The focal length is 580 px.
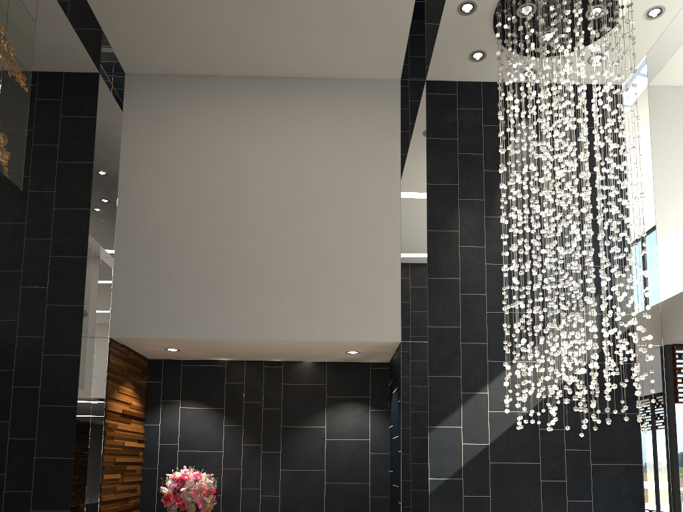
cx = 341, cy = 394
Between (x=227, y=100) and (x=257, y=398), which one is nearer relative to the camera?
(x=227, y=100)

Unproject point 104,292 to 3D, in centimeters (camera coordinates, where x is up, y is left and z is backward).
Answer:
(113, 263, -637)

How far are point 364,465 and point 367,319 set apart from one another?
206 cm

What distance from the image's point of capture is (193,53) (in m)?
6.35

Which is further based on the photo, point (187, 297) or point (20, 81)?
point (187, 297)

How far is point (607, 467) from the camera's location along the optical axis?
624 centimetres

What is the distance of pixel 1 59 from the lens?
497 cm

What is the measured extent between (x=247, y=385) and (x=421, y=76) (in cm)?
428

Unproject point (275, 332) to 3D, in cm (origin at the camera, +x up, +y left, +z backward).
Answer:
(68, 73, -636)

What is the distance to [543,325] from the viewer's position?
642cm

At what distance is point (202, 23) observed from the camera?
233 inches

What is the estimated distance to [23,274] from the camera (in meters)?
6.38

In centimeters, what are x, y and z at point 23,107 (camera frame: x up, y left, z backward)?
(265, 294, -532)

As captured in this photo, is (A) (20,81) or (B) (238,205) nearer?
(A) (20,81)

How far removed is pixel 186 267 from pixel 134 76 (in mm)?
2399

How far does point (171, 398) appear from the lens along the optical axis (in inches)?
297

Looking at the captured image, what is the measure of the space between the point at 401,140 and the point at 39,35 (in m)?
4.04

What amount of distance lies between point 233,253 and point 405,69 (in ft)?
9.50

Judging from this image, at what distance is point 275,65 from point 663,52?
4266mm

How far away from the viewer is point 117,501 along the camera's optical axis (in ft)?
21.7

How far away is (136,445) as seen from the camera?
714 cm
